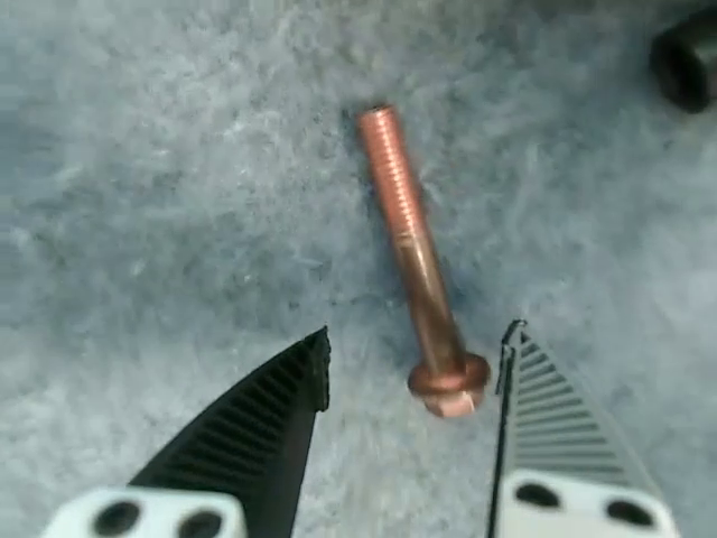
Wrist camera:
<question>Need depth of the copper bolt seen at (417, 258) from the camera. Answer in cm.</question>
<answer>Approximately 11.7 centimeters.</answer>
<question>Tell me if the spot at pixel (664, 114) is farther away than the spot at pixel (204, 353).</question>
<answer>Nope.</answer>
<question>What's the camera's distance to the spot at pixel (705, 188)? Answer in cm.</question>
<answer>Approximately 11.8 centimeters.</answer>
